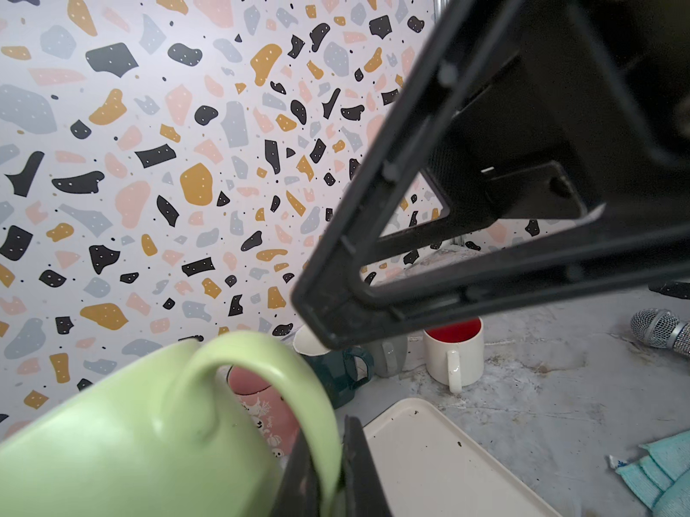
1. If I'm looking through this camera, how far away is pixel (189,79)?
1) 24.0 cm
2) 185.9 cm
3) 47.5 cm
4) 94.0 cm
3
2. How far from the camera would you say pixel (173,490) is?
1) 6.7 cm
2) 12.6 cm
1
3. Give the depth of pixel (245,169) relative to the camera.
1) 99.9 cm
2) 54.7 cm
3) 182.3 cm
2
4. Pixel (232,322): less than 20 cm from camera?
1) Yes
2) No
2
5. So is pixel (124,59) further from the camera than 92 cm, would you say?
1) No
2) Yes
1
